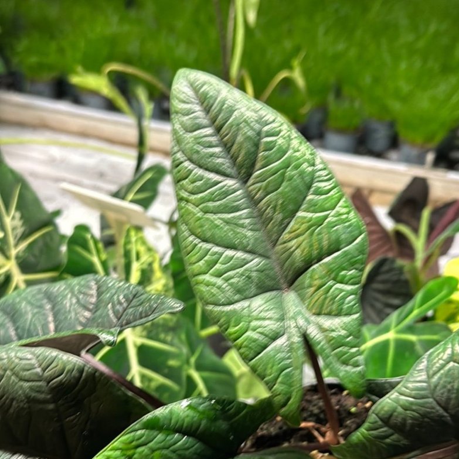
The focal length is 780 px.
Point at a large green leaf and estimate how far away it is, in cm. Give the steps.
Location: (265, 236)
Opposite edges: (197, 72), (353, 391)
Apparent size = √((353 − 197)² + (391 − 72)²) = 355 px
True size ≈ 14.3 cm
Distance from the camera = focal length × true size / apparent size = 780 × 14.3 / 355 = 31.4 cm
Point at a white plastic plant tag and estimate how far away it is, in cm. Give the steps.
Location: (111, 206)
Opposite edges: (60, 185), (156, 225)
Apparent size = √((156 − 60)² + (225 − 185)²) = 104 px
True size ≈ 5.6 cm
Distance from the camera = focal length × true size / apparent size = 780 × 5.6 / 104 = 42.0 cm
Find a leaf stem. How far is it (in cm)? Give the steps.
Location: (324, 397)
Opposite edges: (306, 339), (338, 443)
Apparent size = √((338 − 306)² + (443 − 339)²) = 109 px
True size ≈ 4.8 cm
Distance from the camera = focal length × true size / apparent size = 780 × 4.8 / 109 = 34.3 cm
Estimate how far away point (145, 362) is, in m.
0.428
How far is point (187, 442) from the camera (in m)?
0.294
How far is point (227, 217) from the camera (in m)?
0.316
